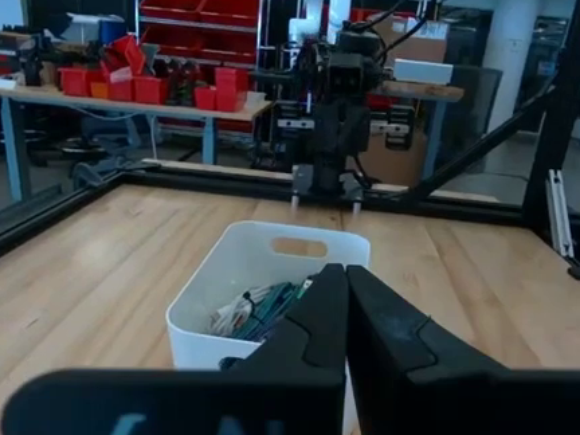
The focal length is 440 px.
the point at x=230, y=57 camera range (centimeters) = 418.2
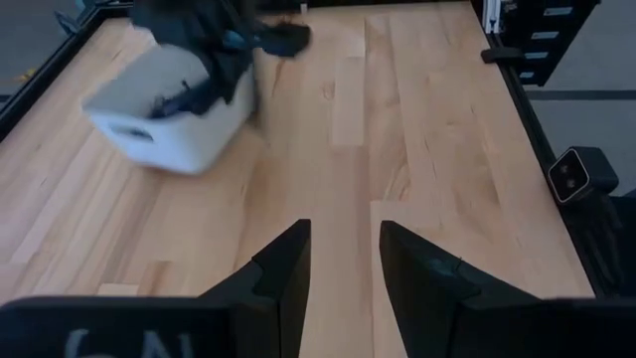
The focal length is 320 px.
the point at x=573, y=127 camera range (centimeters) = 148.8
